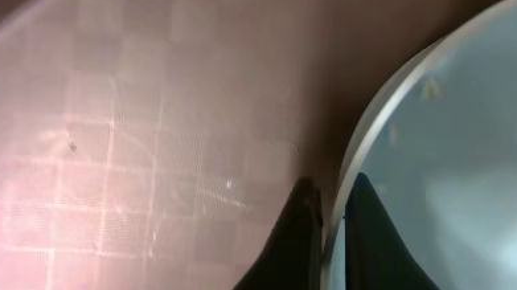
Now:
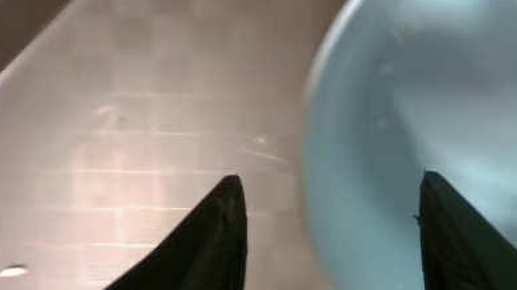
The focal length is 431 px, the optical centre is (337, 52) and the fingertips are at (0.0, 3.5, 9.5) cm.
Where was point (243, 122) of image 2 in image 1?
[211, 162]
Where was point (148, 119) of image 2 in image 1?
[103, 150]
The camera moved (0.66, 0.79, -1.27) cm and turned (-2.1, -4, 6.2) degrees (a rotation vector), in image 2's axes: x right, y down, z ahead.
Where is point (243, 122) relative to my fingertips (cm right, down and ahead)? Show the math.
Same point in image 1: (211, 162)
Lens distortion: small
Without the rotation = (211, 162) rotated by (2.1, 4, -6.2) degrees = (255, 155)
Disparity in y = 155 - 122 = 33 px
Pixels from centre = 155 - 52 = 103 px
Depth = (focal length · move down - pixels from centre · move ahead) / disparity = (431 · 0.79 - 103 · (-1.27)) / 33 = (340.49 - (-130.81)) / 33 = 471.3 / 33 = 14.3 cm
Right of the camera = (x - centre x) · depth / focal length = (243 - 337) · 14.3 / 431 = -3.1 cm
Down from the camera = (y - centre y) · depth / focal length = (122 - 52) · 14.3 / 431 = 2.3 cm
From the fingertips = (right, down, depth) - fingertips = (-3.1, 2.3, 14.3) - (0.0, 3.5, 9.5) = (-3.1, -1.2, 4.8) cm
Between the fingers? no
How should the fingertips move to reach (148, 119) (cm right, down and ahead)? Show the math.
Same point in image 1: (103, 150)
Lens distortion: small
Without the rotation = (103, 150) rotated by (2.1, 4, -6.2) degrees = (153, 153)
Disparity in y = 153 - 119 = 34 px
Pixels from centre = 153 - 52 = 101 px
Depth = (focal length · move down - pixels from centre · move ahead) / disparity = (431 · 0.79 - 101 · (-1.27)) / 34 = (340.49 - (-128.27)) / 34 = 468.76 / 34 = 13.8 cm
Right of the camera = (x - centre x) · depth / focal length = (148 - 337) · 13.8 / 431 = -6.1 cm
Down from the camera = (y - centre y) · depth / focal length = (119 - 52) · 13.8 / 431 = 2.1 cm
From the fingertips = (right, down, depth) - fingertips = (-6.1, 2.1, 13.8) - (0.0, 3.5, 9.5) = (-6.1, -1.4, 4.3) cm
Between the fingers? no
